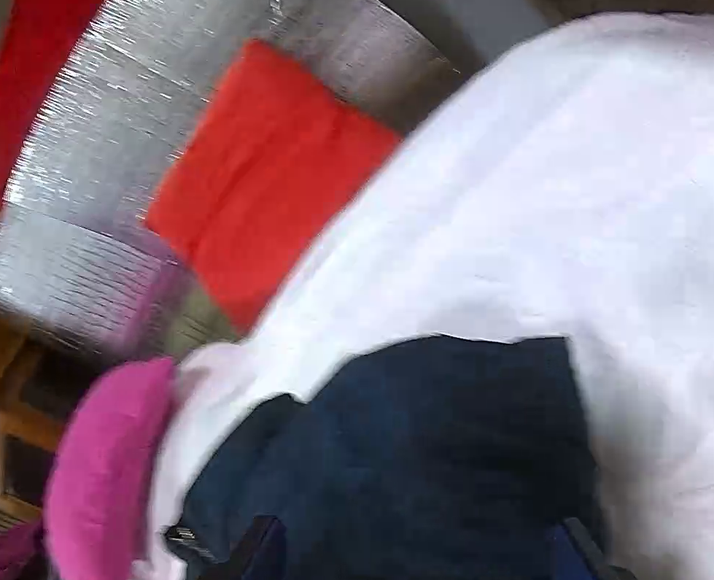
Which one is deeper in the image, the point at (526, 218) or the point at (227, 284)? the point at (227, 284)
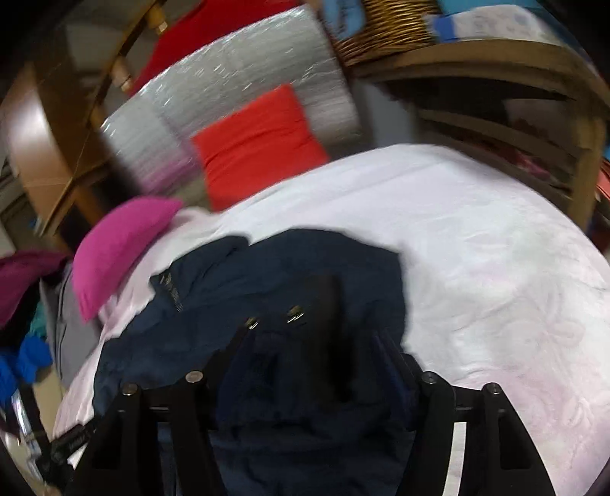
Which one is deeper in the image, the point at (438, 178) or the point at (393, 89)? the point at (393, 89)
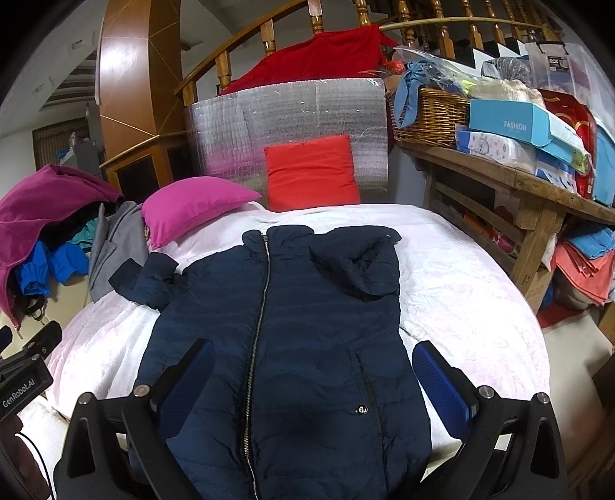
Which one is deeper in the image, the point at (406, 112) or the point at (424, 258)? the point at (406, 112)
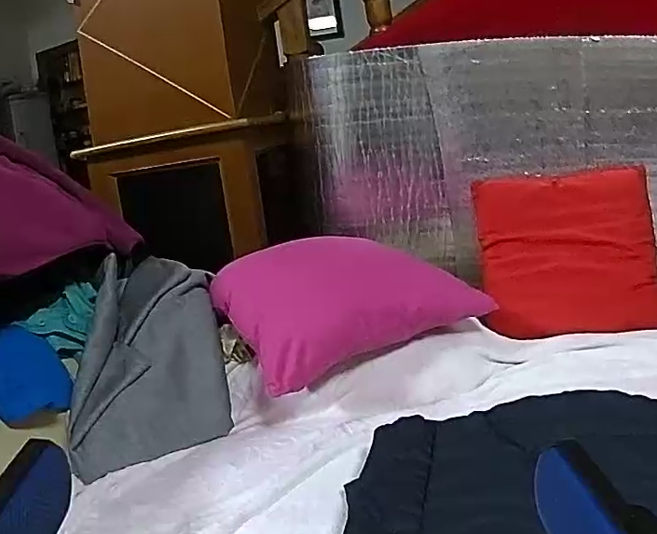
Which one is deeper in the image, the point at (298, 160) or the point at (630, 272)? the point at (298, 160)
